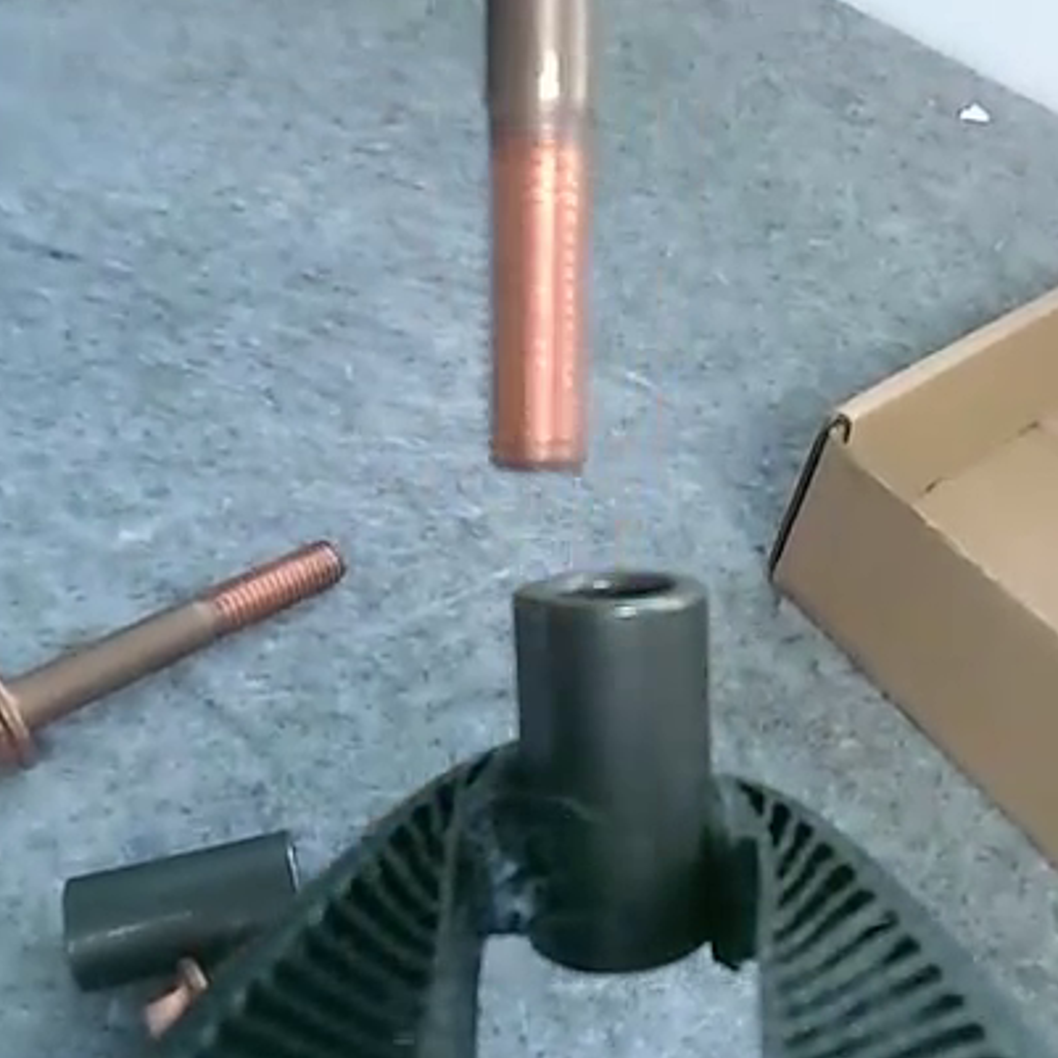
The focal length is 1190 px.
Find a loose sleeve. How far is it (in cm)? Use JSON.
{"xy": [186, 911], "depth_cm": 18.5}
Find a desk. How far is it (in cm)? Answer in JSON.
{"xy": [133, 323], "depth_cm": 27.8}
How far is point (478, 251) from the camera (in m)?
0.320
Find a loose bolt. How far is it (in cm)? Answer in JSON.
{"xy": [133, 647], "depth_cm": 21.5}
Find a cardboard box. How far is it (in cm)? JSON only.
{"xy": [1001, 616], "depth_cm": 21.5}
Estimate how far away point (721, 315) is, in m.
0.324
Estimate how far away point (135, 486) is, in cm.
24.9
